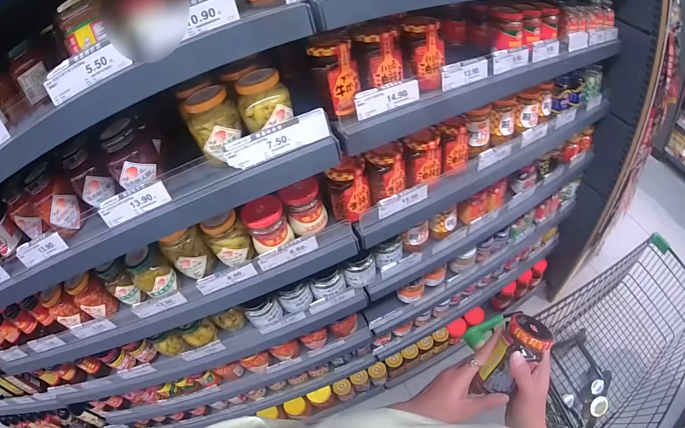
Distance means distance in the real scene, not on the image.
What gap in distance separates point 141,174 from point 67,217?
140 millimetres

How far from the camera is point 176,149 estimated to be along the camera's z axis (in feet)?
1.458

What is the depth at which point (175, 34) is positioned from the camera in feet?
0.857

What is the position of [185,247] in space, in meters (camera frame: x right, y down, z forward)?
(-0.244, 0.056, 0.486)

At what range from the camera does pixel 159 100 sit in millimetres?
401

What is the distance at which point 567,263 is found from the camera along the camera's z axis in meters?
1.220

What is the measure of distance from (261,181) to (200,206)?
0.324 ft

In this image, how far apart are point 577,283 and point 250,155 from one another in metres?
1.825

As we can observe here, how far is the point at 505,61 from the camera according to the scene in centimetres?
47.7

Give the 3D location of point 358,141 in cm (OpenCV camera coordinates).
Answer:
(2.2, -9.7, 44.5)

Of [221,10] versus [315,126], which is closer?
[221,10]

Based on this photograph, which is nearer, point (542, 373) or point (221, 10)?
point (221, 10)

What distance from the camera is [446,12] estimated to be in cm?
52.4

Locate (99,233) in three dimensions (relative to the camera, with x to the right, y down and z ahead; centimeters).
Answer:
(-31.9, 3.2, 36.0)

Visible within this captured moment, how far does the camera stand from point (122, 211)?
36.0 cm

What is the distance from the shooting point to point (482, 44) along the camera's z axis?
53.7cm

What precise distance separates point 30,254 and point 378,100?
0.545m

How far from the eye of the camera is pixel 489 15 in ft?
1.586

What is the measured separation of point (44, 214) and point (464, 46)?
770 millimetres

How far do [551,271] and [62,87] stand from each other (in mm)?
1671
